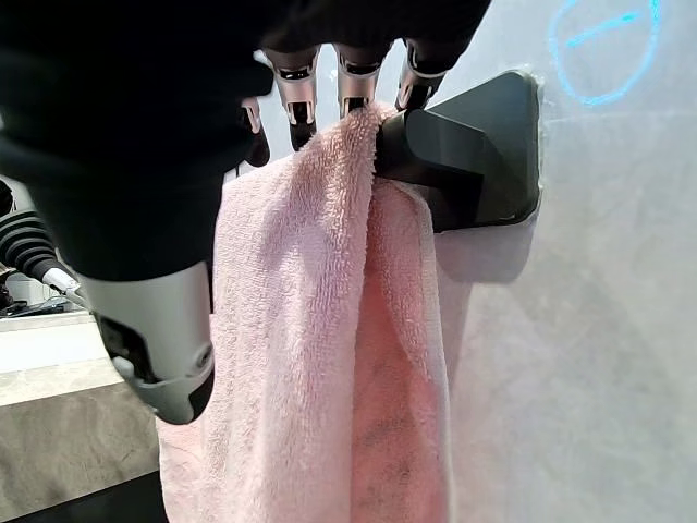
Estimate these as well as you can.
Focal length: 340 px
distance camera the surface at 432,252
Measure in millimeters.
149 millimeters.

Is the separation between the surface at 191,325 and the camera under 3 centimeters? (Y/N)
N.

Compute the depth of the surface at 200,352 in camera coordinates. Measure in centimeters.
7.8 centimeters.

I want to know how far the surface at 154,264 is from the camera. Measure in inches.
2.4 inches.

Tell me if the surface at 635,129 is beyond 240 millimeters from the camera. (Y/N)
N.

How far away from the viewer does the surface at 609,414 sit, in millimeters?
153 millimeters.

